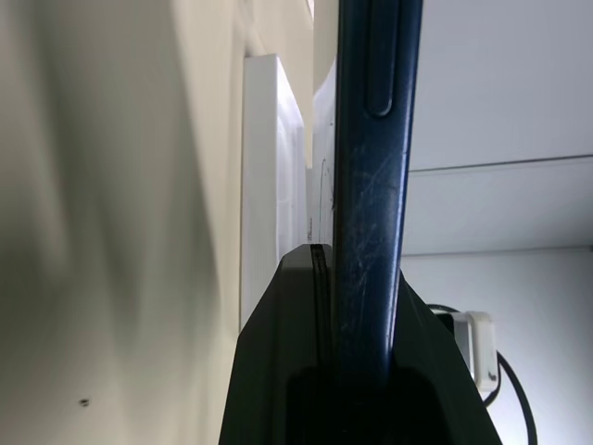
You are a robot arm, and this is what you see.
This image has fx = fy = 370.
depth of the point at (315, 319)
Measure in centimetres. 6.6 centimetres.
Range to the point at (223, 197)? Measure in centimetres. 22.3 centimetres.
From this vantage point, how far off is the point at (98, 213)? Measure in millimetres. 115 millimetres.
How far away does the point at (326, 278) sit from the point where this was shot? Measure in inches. 2.8 inches.
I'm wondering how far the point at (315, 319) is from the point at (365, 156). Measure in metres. 0.030 metres.
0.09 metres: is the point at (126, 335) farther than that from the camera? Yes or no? Yes.
